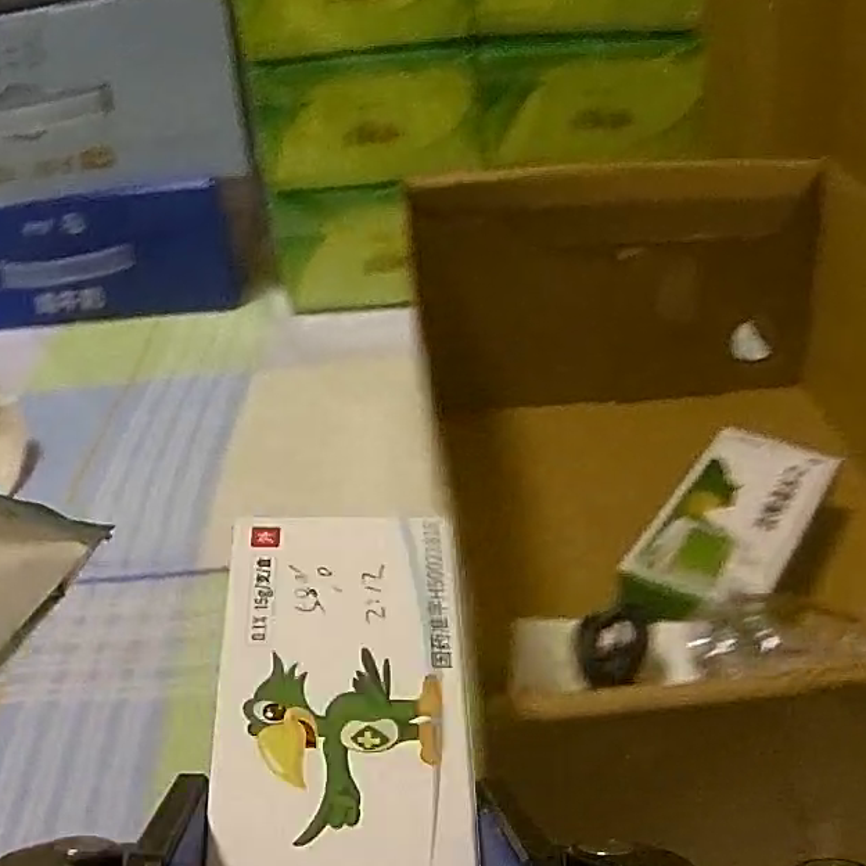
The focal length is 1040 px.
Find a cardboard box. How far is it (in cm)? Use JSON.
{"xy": [100, 92], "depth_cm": 55.7}
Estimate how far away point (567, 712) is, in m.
0.191
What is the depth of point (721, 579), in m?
0.356
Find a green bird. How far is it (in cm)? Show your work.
Position in the image: (360, 718)
Edge pixels: (265, 760), (438, 689)
Span in the image = sqrt((438 - 265)^2 + (760 - 689)^2) = 187 px
True span ≈ 2.5 cm
Depth = focal length * true span / span in the image = 1040 * 2.5 / 187 = 13.9 cm
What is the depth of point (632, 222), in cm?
44.7
